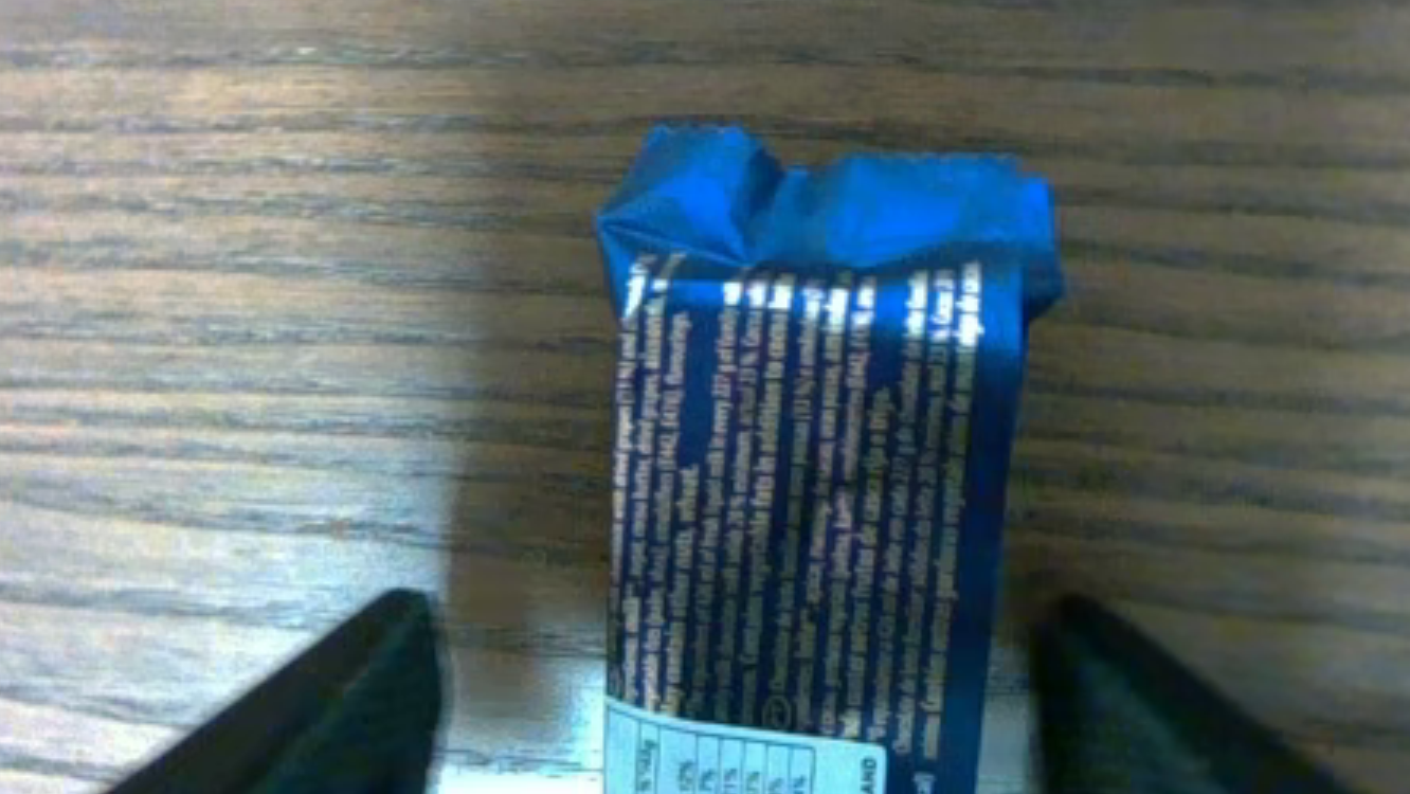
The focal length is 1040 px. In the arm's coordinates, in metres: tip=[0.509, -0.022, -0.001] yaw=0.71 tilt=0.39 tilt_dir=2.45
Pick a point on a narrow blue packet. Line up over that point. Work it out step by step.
Narrow blue packet: at (833, 293)
Spot straight below the gripper: (723, 645)
Gap right in the picture ≈ 0.010 m
Gap up in the picture ≈ 0.033 m
Picture right, in the arm's axes = (cos(yaw), sin(yaw)) = (cos(0.71), sin(0.71)) = (0.758, 0.652)
Picture up, in the arm's axes = (-sin(yaw), cos(yaw)) = (-0.652, 0.758)
Move = gap right * picture right + gap up * picture up = 0.010 * (0.758, 0.652) + 0.033 * (-0.652, 0.758) = (-0.014, 0.032) m
Target = tip + move = (0.509, -0.022) + (-0.014, 0.032) = (0.495, 0.010) m
Length of the move = sqrt((-0.014)^2 + 0.032^2) = 0.035 m
Lined up already (within 0.02 m)? 0.035 >= 0.02, so no
